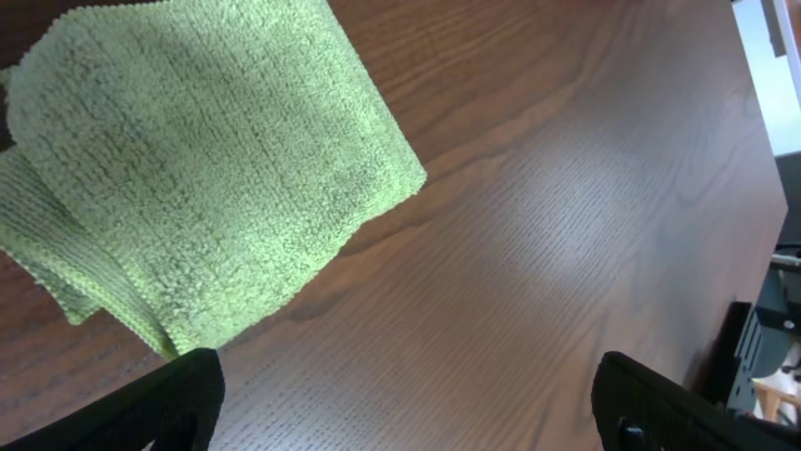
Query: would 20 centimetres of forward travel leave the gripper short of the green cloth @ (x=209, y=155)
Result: No
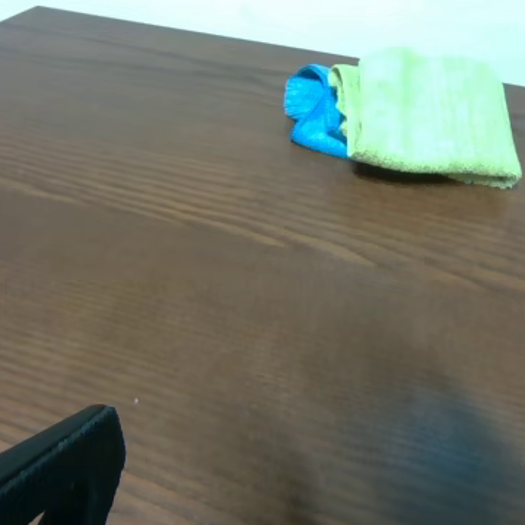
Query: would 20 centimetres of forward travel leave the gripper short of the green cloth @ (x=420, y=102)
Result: Yes
